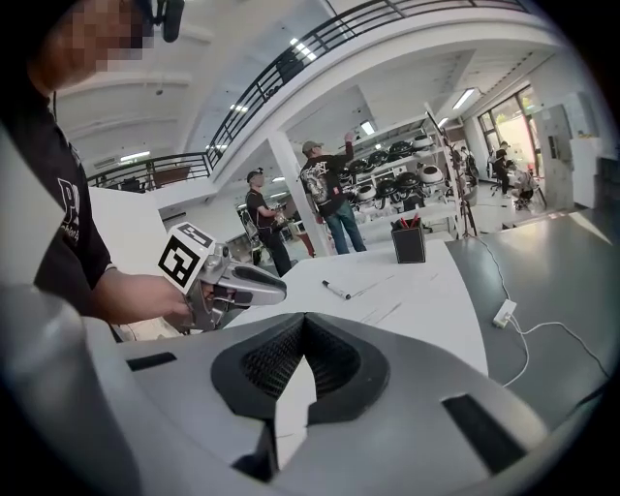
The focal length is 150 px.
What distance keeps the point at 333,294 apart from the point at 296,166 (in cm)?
232.4

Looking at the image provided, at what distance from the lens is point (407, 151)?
1.445 meters

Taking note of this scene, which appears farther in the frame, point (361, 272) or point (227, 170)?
point (227, 170)

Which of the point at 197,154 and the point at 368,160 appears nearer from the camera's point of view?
the point at 368,160

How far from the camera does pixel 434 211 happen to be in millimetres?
1704

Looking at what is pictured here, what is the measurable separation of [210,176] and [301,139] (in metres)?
2.593

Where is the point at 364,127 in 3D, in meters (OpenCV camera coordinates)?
(1.236, -2.596, 2.646)

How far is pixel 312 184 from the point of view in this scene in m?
1.567

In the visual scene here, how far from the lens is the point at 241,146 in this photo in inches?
97.26

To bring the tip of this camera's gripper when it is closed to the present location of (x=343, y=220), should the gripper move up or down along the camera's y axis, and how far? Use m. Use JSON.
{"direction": "up", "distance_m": 0.347}

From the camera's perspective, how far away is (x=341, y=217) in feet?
5.780

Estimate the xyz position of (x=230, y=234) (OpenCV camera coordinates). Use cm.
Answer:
(-281.4, -31.5, 484.0)

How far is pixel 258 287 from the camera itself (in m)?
0.201

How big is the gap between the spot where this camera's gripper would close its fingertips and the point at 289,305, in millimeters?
410

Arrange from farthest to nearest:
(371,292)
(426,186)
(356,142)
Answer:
(356,142) → (426,186) → (371,292)

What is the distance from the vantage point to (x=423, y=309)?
0.248 metres

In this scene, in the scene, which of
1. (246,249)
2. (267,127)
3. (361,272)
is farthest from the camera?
(246,249)

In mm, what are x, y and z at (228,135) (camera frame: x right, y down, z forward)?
(-1920, -2576, 2739)

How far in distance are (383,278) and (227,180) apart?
3.906m

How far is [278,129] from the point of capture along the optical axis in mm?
2017

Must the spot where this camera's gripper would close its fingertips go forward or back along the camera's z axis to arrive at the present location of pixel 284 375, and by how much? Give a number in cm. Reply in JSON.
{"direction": "back", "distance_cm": 3.0}

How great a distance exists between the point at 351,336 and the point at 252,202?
6.734ft

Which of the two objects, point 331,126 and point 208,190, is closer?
point 331,126

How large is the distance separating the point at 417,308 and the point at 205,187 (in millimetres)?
4662

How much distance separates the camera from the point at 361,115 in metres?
2.646

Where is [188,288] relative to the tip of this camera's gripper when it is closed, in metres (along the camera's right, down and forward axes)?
(-0.150, 0.005, 0.048)

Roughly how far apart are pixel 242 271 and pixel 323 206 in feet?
5.026
